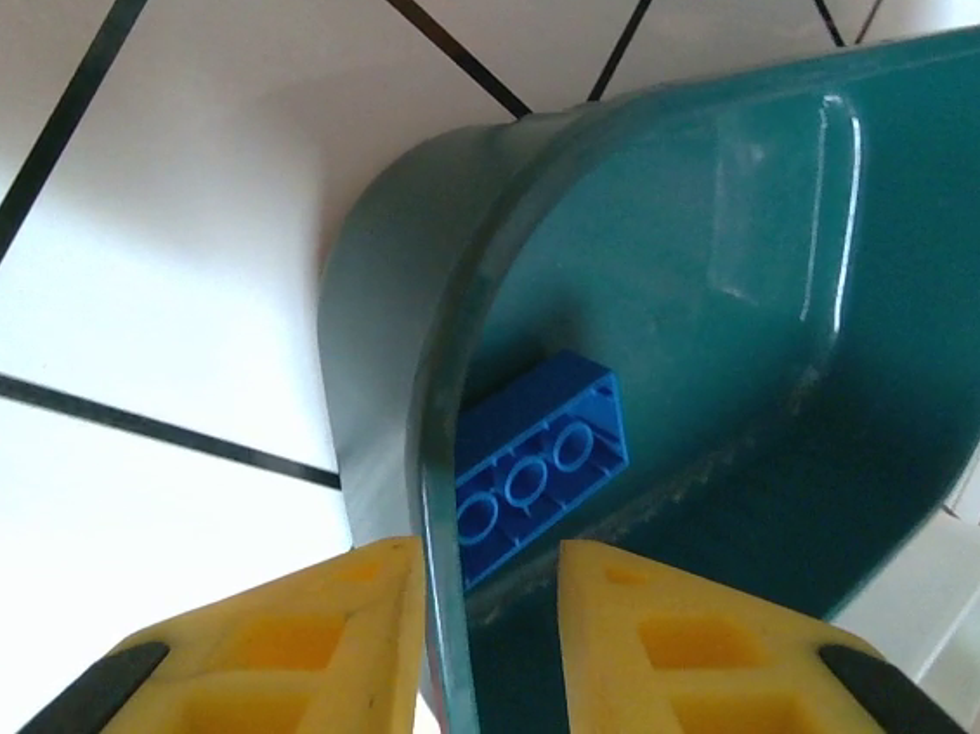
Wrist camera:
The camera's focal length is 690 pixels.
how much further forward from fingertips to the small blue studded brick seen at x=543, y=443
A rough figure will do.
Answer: 7 centimeters
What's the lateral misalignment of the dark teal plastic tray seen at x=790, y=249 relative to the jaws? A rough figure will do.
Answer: 11 centimeters right
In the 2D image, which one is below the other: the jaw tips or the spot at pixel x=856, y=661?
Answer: the spot at pixel x=856, y=661
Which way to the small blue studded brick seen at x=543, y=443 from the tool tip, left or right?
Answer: right
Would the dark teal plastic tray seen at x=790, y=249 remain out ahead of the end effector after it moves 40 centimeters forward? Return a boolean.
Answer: false
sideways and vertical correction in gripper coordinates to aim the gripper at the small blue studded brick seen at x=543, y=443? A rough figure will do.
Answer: 1 centimeter right; 3 centimeters down
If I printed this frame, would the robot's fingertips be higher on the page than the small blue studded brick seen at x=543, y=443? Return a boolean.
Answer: false
